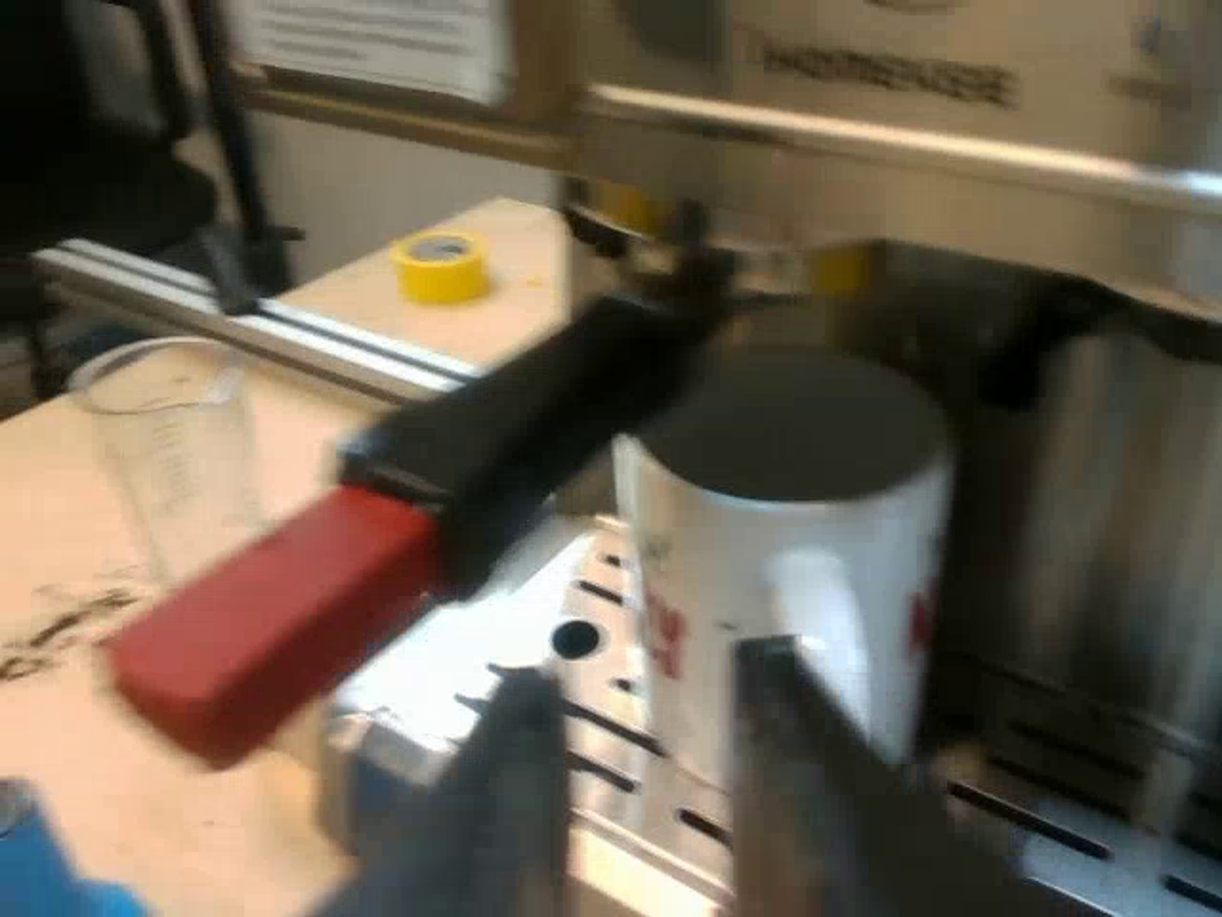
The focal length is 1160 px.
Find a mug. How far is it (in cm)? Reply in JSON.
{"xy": [783, 497], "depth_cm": 26.1}
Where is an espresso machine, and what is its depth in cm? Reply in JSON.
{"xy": [961, 191], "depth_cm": 17.7}
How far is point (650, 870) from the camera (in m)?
0.297
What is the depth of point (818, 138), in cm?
18.6
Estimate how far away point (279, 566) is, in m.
0.168
